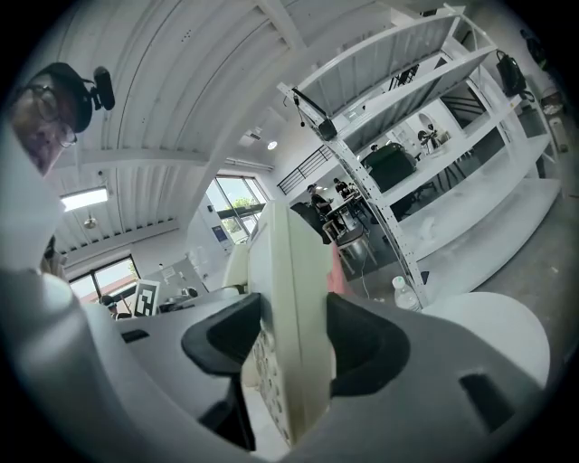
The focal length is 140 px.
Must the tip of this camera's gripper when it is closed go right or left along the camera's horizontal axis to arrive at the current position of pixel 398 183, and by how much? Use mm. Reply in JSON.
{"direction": "right", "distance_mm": 696}

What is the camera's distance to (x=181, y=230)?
2.713 metres

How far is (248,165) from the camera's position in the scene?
20.560 feet

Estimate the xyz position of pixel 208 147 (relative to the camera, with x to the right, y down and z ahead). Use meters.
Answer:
(-1.220, -1.187, 1.683)

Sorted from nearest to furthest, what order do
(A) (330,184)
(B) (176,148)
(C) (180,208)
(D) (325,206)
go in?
(B) (176,148), (C) (180,208), (D) (325,206), (A) (330,184)

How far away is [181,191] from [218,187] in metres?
2.886

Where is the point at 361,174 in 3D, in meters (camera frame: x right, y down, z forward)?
(0.368, -0.277, 0.634)

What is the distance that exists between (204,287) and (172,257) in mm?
970

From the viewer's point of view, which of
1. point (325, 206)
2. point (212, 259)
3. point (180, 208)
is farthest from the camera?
point (325, 206)

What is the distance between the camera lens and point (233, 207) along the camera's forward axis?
485.7 centimetres

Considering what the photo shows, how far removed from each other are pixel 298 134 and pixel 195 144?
5.907m

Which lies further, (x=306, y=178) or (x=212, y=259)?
(x=306, y=178)

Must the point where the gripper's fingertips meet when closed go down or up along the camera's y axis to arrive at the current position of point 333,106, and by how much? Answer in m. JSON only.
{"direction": "up", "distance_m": 1.127}

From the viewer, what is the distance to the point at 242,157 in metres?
5.720

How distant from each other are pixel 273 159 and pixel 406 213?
275.94 inches

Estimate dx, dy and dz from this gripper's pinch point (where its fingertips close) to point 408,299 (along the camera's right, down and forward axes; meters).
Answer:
(0.332, 0.147, 0.173)

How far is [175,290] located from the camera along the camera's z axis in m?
1.776

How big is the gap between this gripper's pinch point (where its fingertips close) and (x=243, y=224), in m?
5.047

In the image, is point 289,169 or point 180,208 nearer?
point 180,208

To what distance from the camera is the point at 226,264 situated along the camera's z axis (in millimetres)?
3169

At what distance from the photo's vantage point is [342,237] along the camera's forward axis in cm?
172.9

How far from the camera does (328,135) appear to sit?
61.5 cm

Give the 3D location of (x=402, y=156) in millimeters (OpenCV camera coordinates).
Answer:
(689, -436, 645)

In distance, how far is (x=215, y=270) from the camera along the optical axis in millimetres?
2737

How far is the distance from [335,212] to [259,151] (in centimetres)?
567.2

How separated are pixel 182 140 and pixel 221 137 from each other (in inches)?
20.59

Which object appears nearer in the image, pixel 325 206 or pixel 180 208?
pixel 180 208
